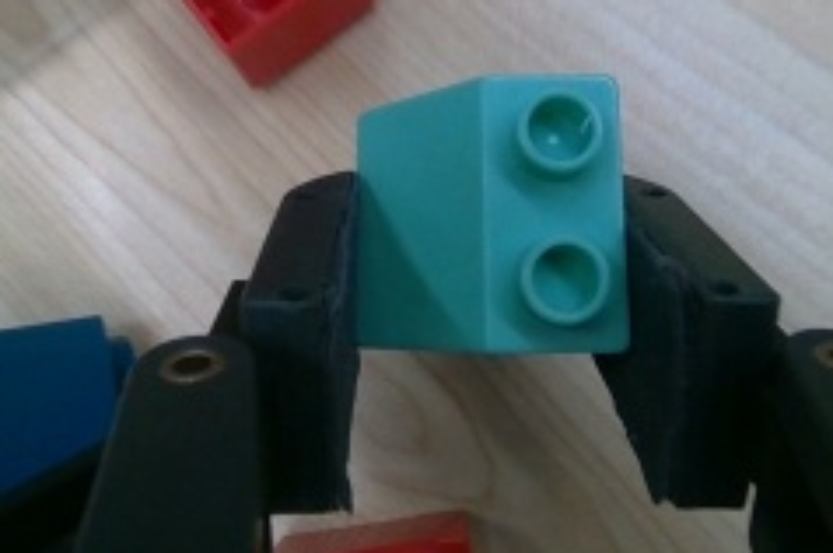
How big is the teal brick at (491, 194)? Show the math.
Actual size ~ 2.7 cm
Opposite edges: (491, 78), (491, 351)
Size in the image = 351 - 78 = 273 px
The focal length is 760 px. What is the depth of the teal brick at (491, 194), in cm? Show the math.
Depth = focal length * actual size / size in the image = 760 * 2.7 / 273 = 7.5 cm
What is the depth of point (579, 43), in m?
0.144
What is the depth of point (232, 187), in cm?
14.1
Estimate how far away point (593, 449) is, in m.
0.128
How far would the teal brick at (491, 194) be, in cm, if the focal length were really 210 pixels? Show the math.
Depth = focal length * actual size / size in the image = 210 * 2.7 / 273 = 2.1 cm
